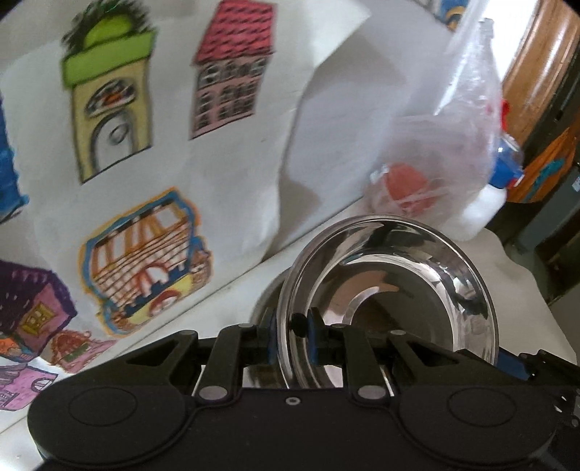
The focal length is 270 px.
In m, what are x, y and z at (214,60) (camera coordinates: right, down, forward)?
(-0.030, -0.072, 0.081)

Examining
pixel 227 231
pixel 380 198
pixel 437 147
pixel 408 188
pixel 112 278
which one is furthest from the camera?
pixel 380 198

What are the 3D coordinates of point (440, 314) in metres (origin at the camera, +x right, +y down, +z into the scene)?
(0.112, 0.049, 0.179)

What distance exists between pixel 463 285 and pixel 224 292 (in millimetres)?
188

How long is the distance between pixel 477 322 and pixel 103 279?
23.8 cm

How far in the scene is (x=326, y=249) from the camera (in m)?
0.169

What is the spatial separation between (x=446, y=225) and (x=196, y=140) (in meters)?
0.310

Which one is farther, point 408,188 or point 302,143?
point 408,188

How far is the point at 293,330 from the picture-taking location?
0.144m

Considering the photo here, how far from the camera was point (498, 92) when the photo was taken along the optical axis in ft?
0.548

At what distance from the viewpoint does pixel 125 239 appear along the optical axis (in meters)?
0.112

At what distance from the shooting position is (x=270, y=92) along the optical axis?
4.56 inches

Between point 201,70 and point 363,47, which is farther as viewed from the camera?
point 363,47

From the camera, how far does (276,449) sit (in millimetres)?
43

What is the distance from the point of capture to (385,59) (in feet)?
0.509

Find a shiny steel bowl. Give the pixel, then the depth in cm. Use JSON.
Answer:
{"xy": [392, 289], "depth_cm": 18.8}

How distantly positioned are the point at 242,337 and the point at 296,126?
124mm

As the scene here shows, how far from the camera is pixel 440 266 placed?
0.184 meters
